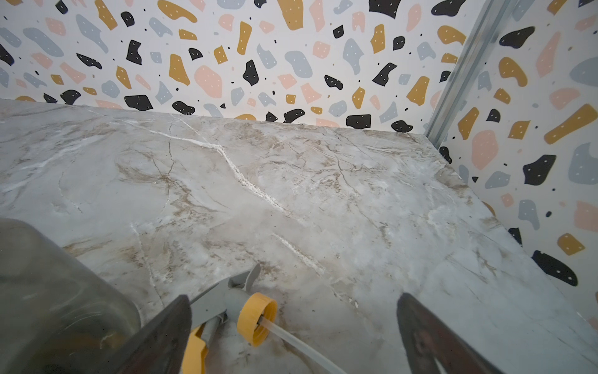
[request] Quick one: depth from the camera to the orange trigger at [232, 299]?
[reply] Roughly 16.4 centimeters.
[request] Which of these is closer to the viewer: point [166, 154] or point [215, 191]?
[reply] Point [215, 191].
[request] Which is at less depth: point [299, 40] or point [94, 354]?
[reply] Point [94, 354].
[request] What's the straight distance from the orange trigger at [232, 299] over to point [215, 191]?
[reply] Roughly 15.2 centimeters.
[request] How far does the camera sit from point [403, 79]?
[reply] Roughly 41.4 centimeters.
